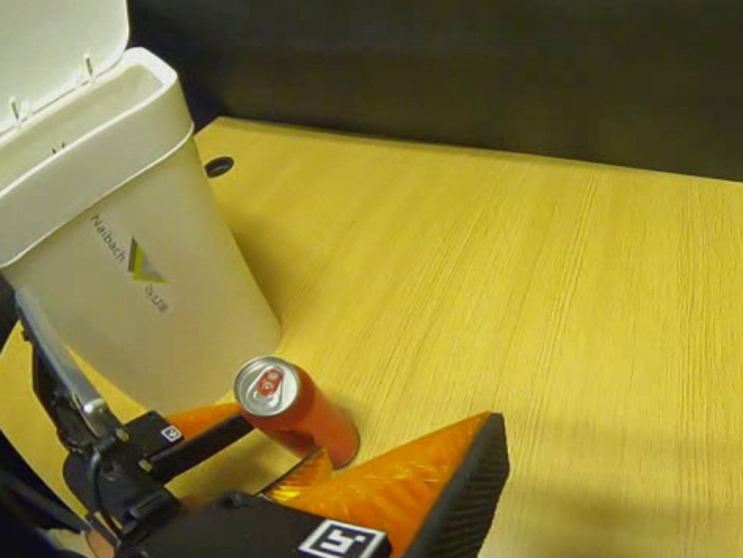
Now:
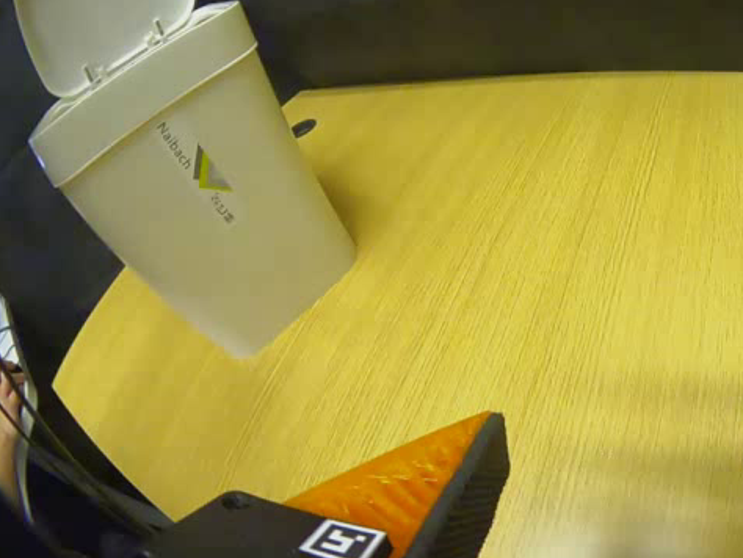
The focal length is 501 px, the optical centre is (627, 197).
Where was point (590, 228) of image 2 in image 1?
[516, 335]
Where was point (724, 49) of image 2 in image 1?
[656, 148]
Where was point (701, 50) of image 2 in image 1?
[633, 147]
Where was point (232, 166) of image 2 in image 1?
[165, 257]
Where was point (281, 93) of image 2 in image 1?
[200, 125]
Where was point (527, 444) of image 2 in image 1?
hidden
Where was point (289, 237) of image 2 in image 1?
[222, 323]
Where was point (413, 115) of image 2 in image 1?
[336, 174]
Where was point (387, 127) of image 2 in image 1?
[310, 185]
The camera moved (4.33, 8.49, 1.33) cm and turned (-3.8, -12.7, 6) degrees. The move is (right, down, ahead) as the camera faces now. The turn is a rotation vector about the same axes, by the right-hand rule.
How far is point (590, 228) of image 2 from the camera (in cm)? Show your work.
Match in image 1: (516, 335)
Lens distortion: too large to triangulate
Depth ≈ 43.0 cm
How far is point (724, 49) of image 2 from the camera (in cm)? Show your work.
Match in image 1: (656, 148)
Lens distortion: too large to triangulate
Depth ≈ 58.2 cm
